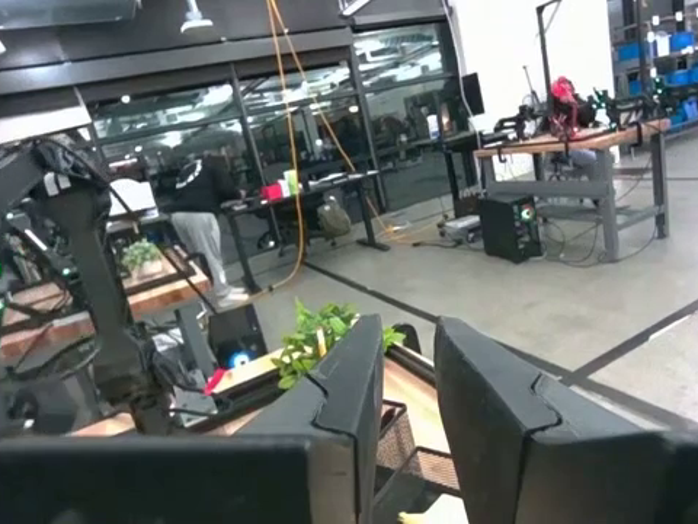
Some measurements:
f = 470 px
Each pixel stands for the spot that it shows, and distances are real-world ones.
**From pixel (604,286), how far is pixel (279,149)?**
Approx. 11.0 feet.

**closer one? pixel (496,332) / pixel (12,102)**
Pixel (496,332).

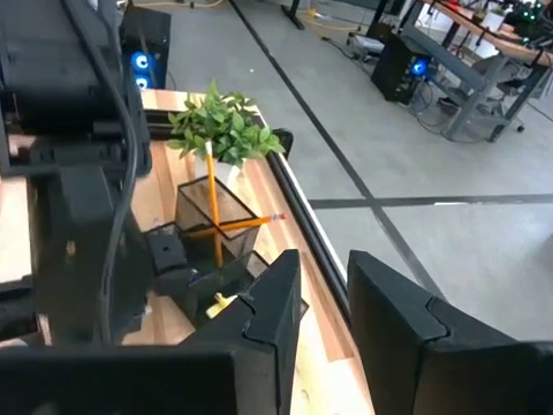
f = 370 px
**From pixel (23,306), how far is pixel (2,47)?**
Approx. 0.6 feet.

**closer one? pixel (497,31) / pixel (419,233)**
Pixel (419,233).

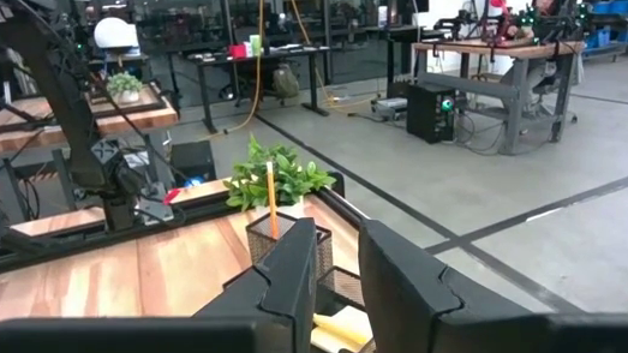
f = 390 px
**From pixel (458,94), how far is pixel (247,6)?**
Approx. 8.6 feet.

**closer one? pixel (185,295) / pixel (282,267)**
Pixel (282,267).

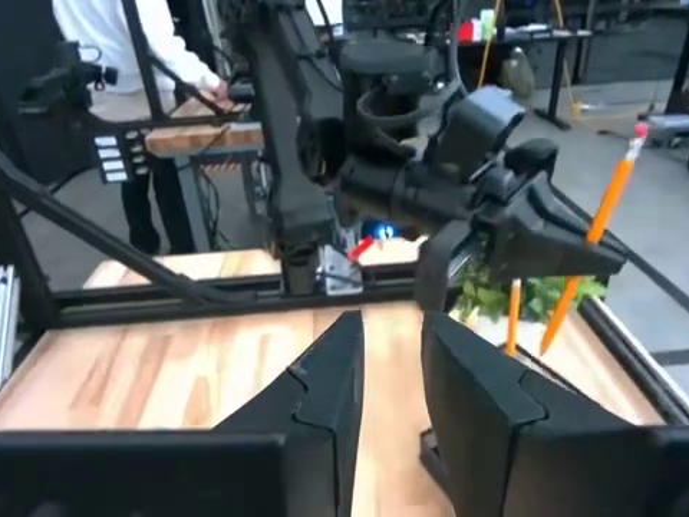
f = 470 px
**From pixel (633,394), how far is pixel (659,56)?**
Approx. 16.6 feet.

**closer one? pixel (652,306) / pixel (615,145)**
Pixel (652,306).

